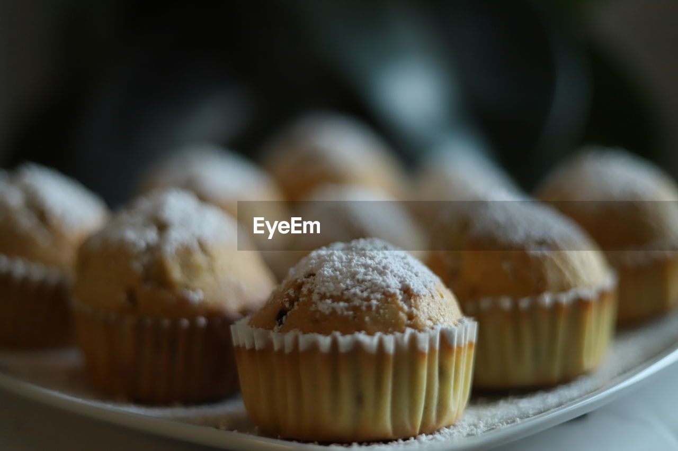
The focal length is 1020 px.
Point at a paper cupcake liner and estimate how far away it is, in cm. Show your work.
Pixel: (355, 381)
Edges: (241, 383), (469, 379)
Size in the image = sqrt((469 - 241)**2 + (383 - 379)**2) = 228 px
Real size ~ 6.0 cm
Depth = focal length * real size / size in the image = 1020 * 6.0 / 228 = 26.8 cm
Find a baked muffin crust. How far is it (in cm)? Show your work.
Pixel: (358, 293)
Edges: (251, 318), (450, 291)
Size in the image = sqrt((450 - 251)**2 + (318 - 291)**2) = 201 px
Real size ~ 5.5 cm
Depth = focal length * real size / size in the image = 1020 * 5.5 / 201 = 27.9 cm
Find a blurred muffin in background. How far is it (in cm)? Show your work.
Pixel: (164, 300)
Edges: (142, 399), (189, 192)
Size in the image = sqrt((189 - 142)**2 + (399 - 192)**2) = 212 px
Real size ~ 6.7 cm
Depth = focal length * real size / size in the image = 1020 * 6.7 / 212 = 32.2 cm
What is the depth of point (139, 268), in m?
0.32
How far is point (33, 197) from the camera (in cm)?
37.7
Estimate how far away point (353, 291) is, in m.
0.28
